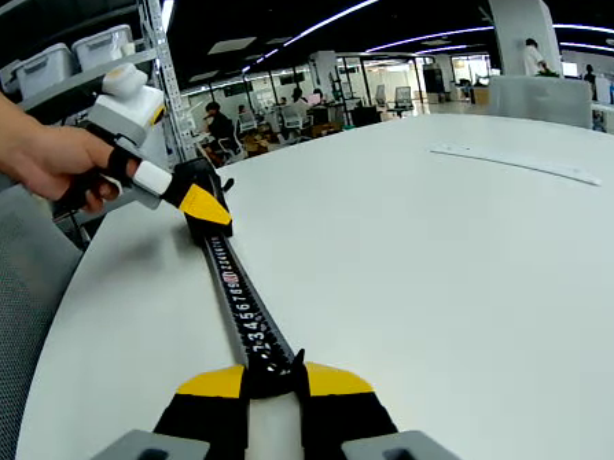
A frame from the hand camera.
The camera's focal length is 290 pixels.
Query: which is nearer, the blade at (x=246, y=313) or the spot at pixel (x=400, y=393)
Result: The spot at pixel (x=400, y=393).
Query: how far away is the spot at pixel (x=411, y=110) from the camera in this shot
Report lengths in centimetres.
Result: 521.0 centimetres.
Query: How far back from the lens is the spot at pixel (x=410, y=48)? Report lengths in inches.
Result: 206.0 inches.
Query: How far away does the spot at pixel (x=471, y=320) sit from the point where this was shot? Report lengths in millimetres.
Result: 132 millimetres.
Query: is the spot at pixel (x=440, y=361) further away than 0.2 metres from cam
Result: No.
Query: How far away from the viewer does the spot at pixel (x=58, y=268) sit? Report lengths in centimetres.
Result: 28.4 centimetres.
